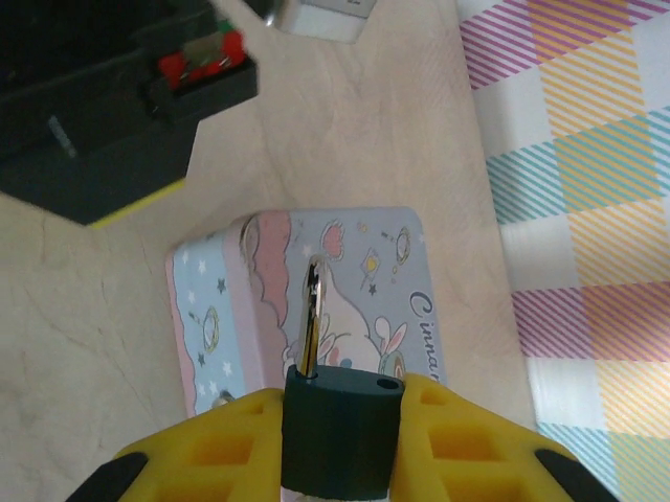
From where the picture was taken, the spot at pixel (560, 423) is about 51.7 centimeters away.
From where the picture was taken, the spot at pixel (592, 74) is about 43.9 centimeters away.
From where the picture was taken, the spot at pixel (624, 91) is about 42.3 centimeters away.
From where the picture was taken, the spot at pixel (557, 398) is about 51.5 centimeters away.
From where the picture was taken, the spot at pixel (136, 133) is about 8.5 centimeters away.
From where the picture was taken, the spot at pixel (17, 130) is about 6.9 centimeters away.
